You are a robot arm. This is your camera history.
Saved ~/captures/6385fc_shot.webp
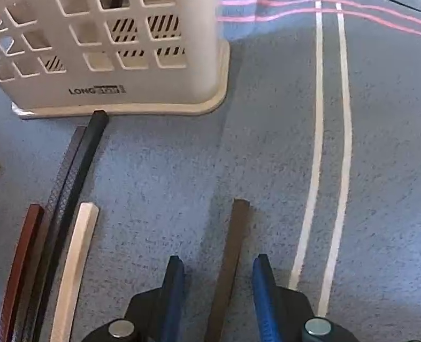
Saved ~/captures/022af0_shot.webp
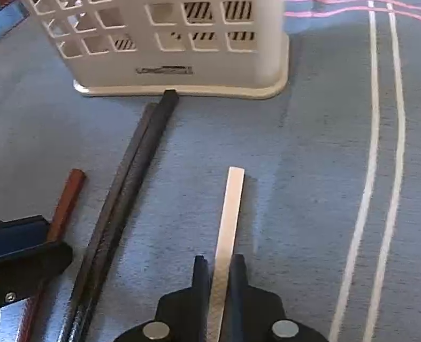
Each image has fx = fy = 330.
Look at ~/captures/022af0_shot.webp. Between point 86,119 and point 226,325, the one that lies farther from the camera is point 86,119.
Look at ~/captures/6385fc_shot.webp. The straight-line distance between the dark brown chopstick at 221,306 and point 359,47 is 16 cm.
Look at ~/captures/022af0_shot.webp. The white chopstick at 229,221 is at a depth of 14 cm.
